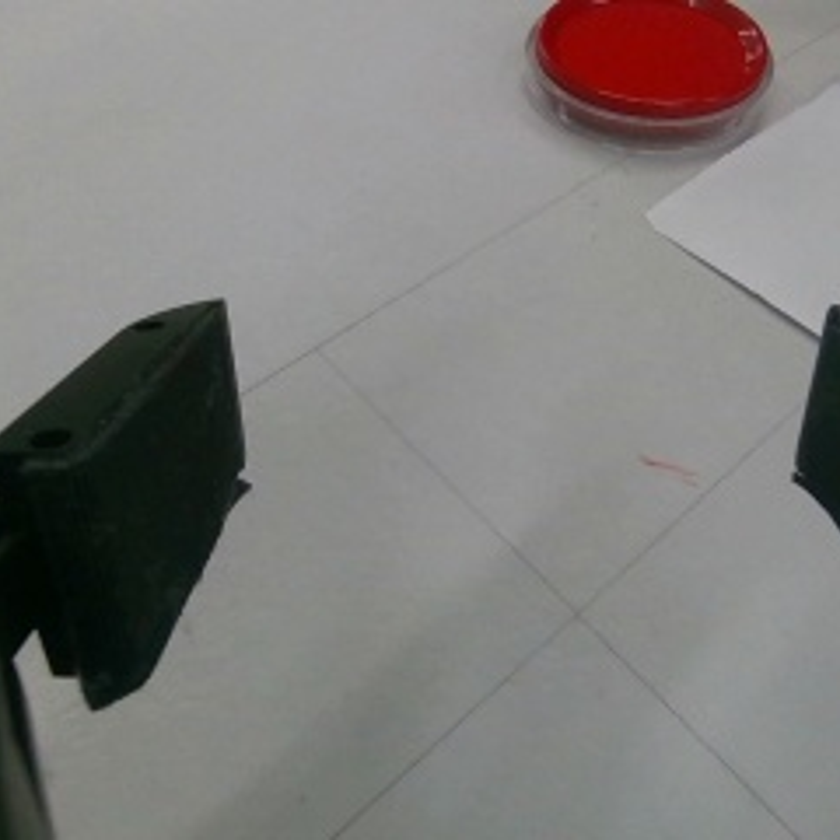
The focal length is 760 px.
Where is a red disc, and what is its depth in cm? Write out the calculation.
Pixel: (666, 61)
Opposite edges: (540, 59), (768, 59)
Size in pixels = 768 - 540 = 228 px
Physical size ~ 7.3 cm
Depth = focal length * physical size / size in pixels = 760 * 7.3 / 228 = 24.3 cm
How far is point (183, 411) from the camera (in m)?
0.09
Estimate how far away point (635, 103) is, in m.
0.23
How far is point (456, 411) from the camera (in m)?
0.18
